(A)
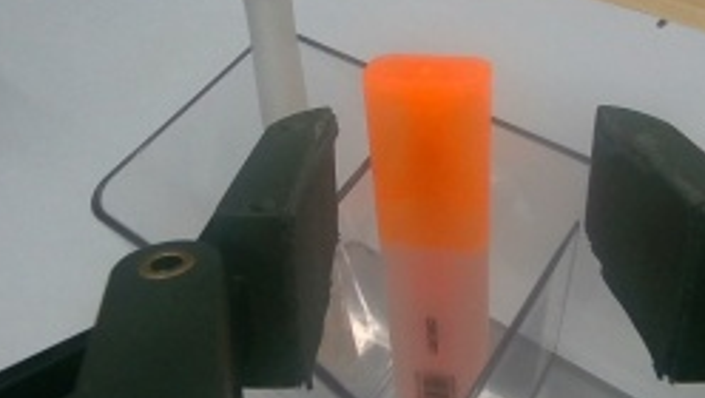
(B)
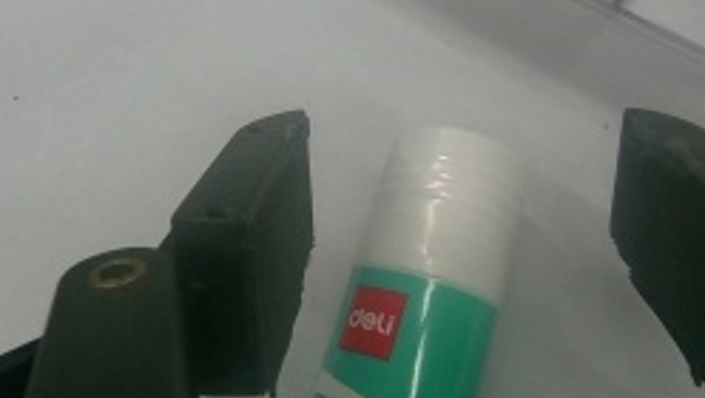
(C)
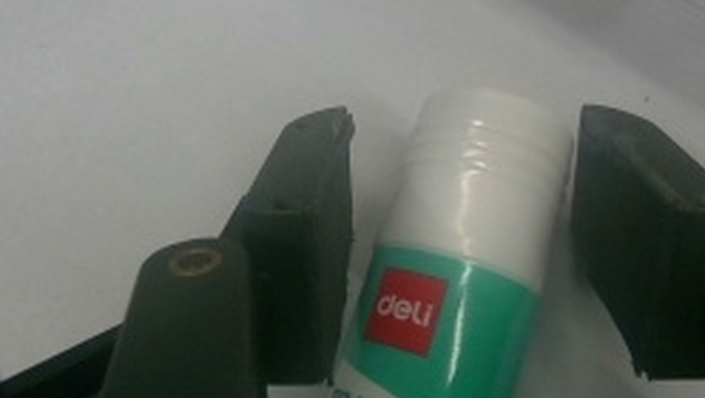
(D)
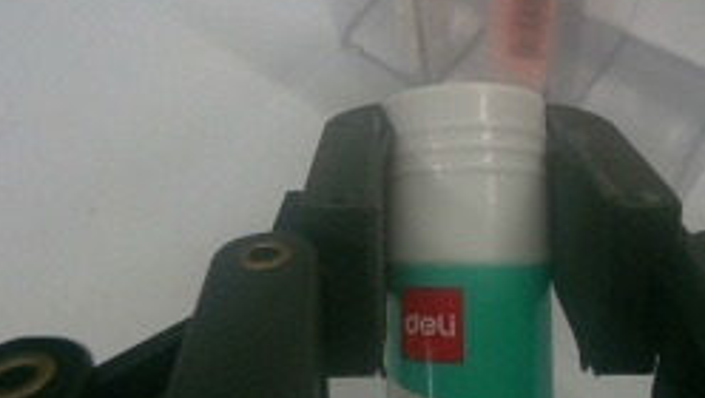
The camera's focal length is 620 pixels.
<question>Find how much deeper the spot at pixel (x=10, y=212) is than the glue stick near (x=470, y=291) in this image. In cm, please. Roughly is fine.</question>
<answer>12 centimetres</answer>
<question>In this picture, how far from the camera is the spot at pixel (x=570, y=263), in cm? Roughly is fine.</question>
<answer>9 centimetres</answer>
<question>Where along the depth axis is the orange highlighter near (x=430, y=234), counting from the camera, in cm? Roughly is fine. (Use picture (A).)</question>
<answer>13 centimetres</answer>
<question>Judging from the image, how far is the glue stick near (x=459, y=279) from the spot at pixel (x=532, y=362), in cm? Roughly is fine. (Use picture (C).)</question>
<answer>3 centimetres</answer>
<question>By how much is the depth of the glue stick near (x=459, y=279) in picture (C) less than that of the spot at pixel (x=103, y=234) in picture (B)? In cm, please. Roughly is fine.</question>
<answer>6 centimetres</answer>
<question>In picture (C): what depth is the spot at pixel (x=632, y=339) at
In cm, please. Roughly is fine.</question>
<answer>8 centimetres</answer>
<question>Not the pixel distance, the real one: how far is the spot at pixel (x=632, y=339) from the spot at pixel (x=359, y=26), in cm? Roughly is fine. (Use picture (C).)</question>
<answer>8 centimetres</answer>
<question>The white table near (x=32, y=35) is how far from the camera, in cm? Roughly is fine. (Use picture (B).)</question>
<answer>16 centimetres</answer>
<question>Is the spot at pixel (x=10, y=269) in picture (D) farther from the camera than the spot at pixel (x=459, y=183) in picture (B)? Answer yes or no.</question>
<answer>yes</answer>
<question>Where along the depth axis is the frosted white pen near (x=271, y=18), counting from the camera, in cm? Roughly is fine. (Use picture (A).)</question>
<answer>14 centimetres</answer>
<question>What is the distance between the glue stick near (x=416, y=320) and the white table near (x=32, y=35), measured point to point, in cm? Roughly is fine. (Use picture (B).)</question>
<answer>13 centimetres</answer>
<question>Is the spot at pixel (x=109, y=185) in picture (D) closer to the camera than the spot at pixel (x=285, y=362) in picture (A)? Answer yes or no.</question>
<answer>no</answer>
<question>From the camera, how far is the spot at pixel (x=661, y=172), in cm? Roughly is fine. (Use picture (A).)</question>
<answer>8 centimetres</answer>
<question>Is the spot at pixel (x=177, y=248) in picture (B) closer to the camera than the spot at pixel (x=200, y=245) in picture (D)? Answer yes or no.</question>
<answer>yes</answer>
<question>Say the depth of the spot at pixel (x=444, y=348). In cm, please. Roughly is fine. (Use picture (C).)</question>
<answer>8 centimetres</answer>
